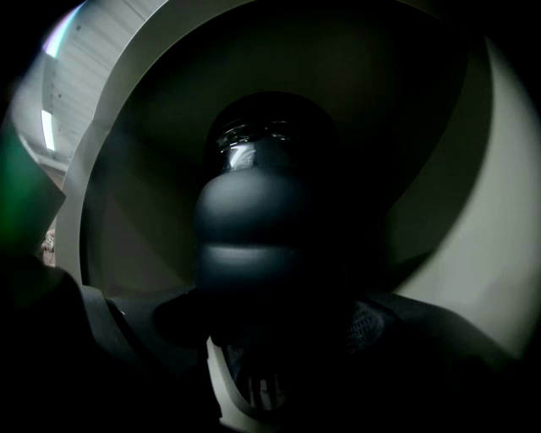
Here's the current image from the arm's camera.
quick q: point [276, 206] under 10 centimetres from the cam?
yes

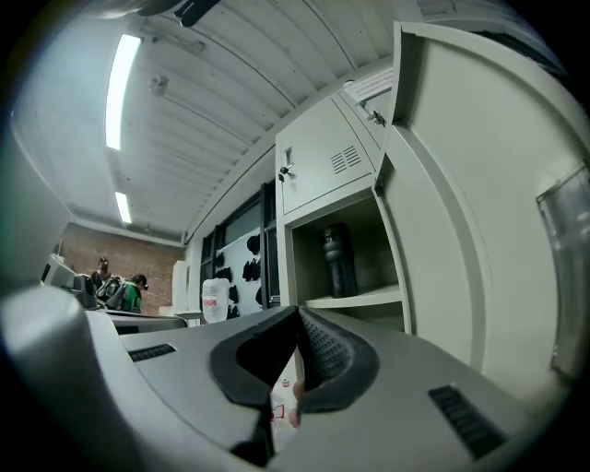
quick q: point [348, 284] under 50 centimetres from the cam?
yes

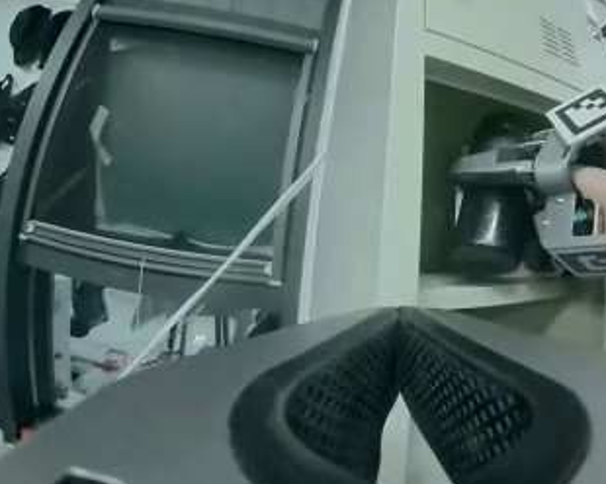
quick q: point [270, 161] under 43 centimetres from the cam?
no

